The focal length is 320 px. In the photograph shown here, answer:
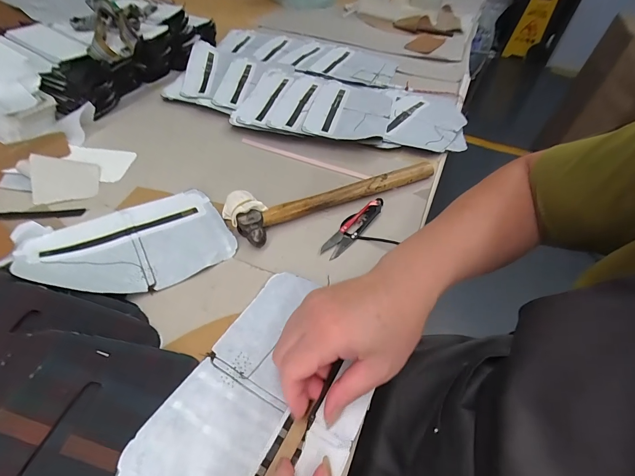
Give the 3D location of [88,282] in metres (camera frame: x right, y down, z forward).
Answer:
(-0.215, 0.042, 0.304)

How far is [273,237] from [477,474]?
288 millimetres

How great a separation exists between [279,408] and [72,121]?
1.603 ft

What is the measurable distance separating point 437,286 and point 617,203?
143 mm

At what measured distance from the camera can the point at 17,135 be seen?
17.65 inches

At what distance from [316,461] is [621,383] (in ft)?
0.62

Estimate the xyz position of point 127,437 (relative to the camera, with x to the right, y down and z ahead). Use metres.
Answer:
(-0.128, 0.134, 0.218)

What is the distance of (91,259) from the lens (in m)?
0.33

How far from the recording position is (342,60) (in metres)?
0.77

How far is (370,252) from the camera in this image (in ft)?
1.21

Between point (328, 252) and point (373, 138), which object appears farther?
point (373, 138)

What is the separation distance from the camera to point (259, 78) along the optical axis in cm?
60.7

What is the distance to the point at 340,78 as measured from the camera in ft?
2.12

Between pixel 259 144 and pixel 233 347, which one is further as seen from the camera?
pixel 259 144

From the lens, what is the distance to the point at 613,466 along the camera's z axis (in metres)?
0.17

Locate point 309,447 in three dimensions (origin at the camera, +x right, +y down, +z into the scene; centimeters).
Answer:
(-0.6, 14.9, 23.1)

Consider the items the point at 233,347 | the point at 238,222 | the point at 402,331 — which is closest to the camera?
the point at 402,331

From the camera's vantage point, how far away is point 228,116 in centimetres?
53.1

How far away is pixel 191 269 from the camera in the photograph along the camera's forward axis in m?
0.33

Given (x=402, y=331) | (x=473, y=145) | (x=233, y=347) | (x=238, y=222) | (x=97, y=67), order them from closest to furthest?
1. (x=402, y=331)
2. (x=233, y=347)
3. (x=238, y=222)
4. (x=97, y=67)
5. (x=473, y=145)

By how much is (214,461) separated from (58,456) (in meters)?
0.09

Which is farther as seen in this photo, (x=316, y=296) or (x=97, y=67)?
(x=97, y=67)

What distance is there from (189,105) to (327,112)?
23.3cm
